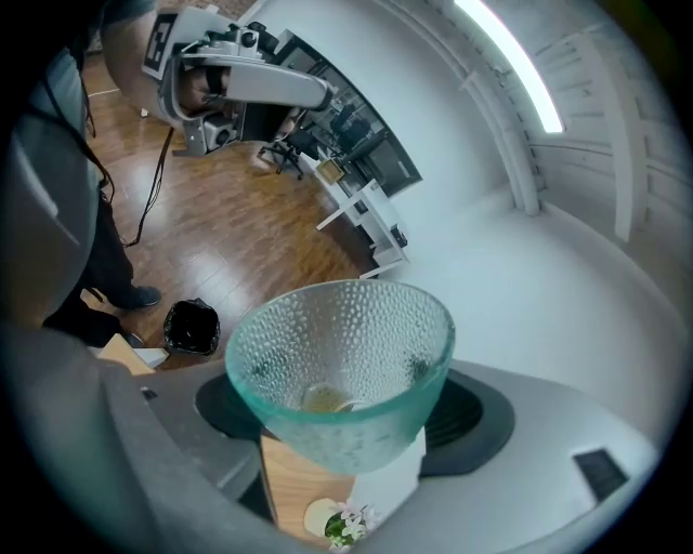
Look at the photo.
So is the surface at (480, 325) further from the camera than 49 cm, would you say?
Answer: Yes
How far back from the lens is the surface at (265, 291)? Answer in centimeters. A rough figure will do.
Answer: Depth: 130 cm.
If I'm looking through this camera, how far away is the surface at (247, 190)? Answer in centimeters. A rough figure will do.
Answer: Maybe 148 cm.
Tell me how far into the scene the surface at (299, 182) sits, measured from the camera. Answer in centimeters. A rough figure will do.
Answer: The surface at (299, 182) sits about 216 cm away.
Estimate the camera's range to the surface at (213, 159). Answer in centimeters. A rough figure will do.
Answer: I'd estimate 125 cm.
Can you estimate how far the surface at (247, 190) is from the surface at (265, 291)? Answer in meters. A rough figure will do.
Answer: They're about 1.10 m apart.
